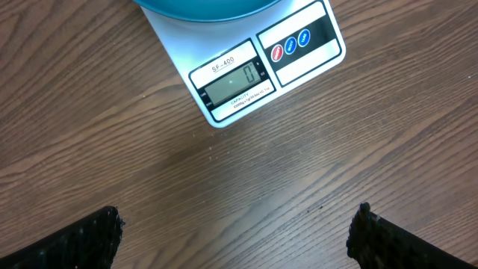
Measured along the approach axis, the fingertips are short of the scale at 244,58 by 16.5 centimetres.
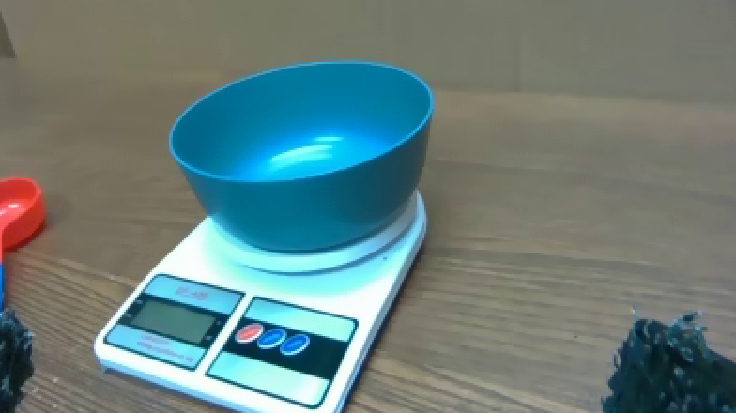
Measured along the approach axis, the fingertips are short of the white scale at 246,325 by 19.2 centimetres.
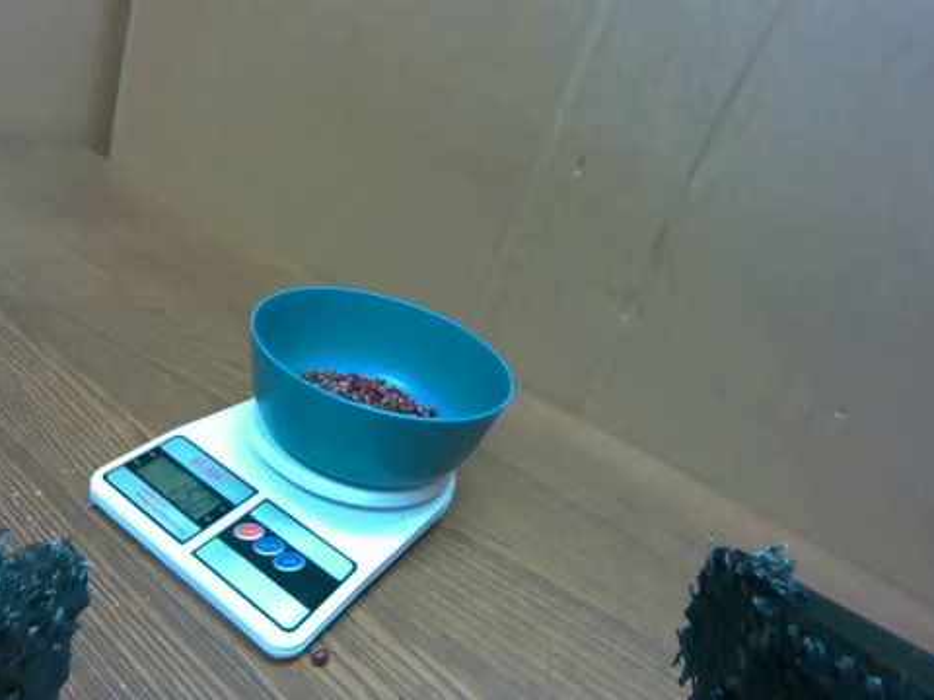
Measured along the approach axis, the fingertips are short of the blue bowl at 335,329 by 35.5 centimetres.
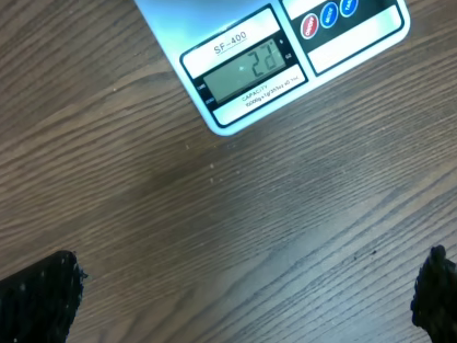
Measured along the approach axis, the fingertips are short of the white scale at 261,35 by 16.5 centimetres.
